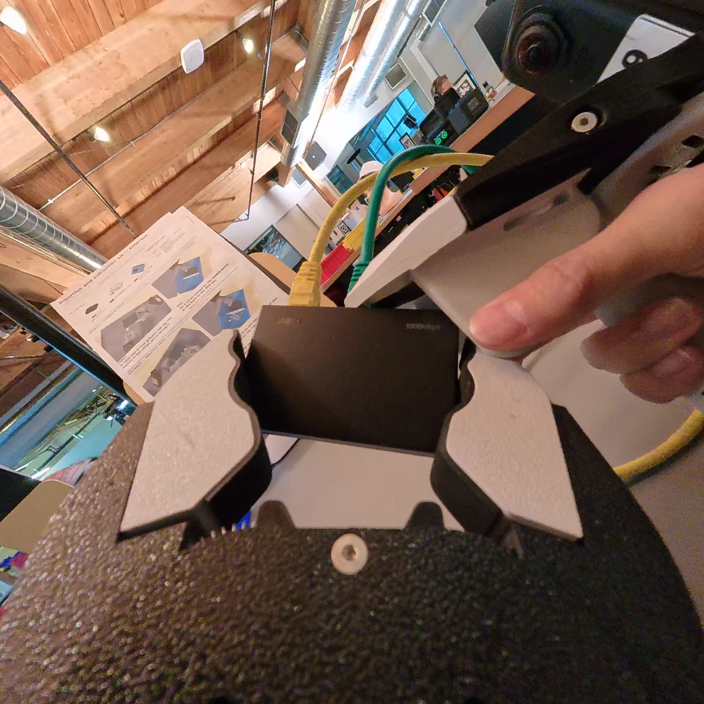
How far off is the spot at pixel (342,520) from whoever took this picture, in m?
about 0.29 metres
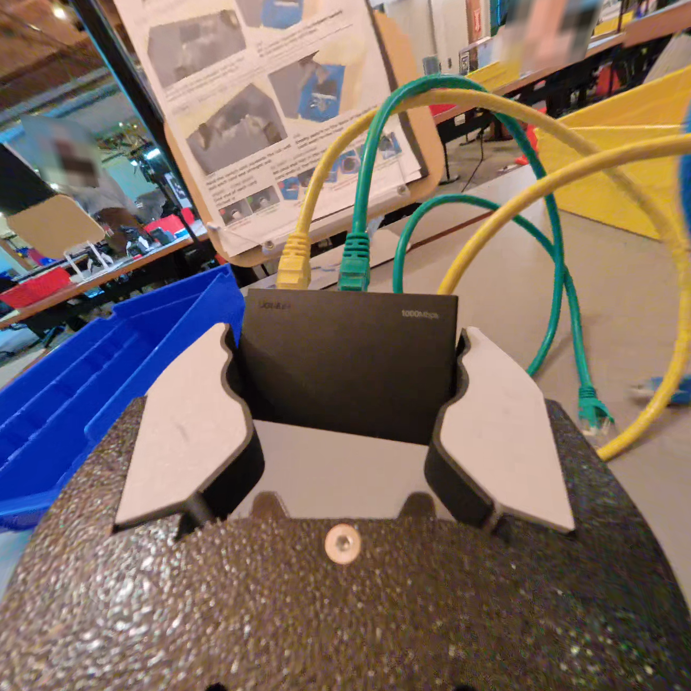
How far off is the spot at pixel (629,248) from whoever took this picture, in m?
about 0.30 metres
